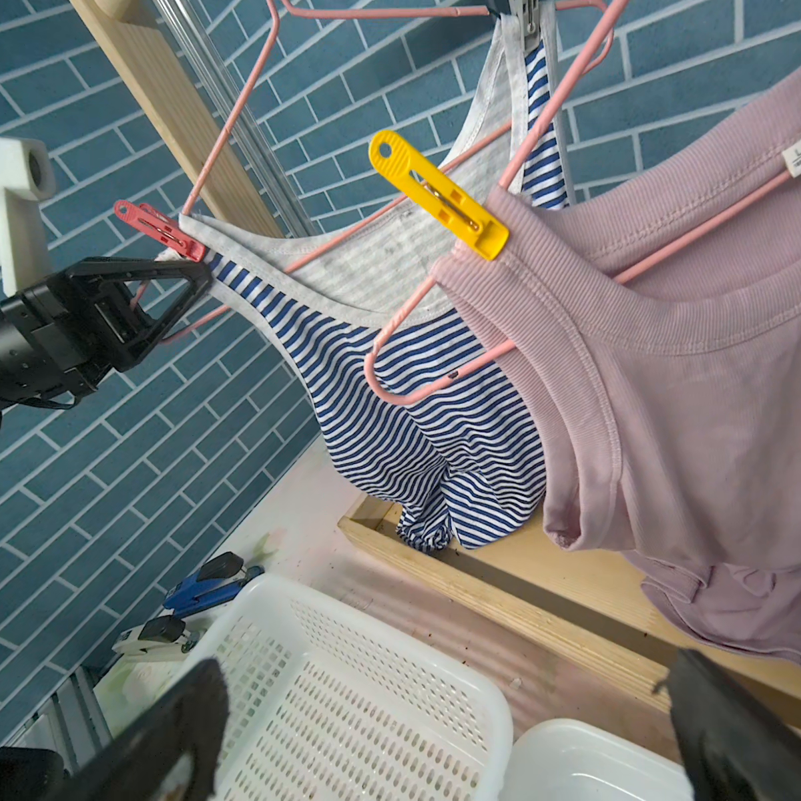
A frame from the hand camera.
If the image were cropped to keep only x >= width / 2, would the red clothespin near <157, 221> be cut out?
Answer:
yes
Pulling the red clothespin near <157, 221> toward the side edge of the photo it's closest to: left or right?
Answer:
left
